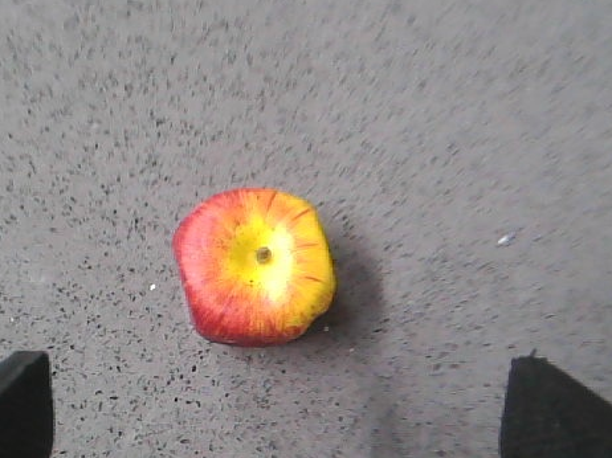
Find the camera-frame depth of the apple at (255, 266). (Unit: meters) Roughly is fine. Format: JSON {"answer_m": 0.26}
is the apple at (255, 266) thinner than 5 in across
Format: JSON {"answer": true}
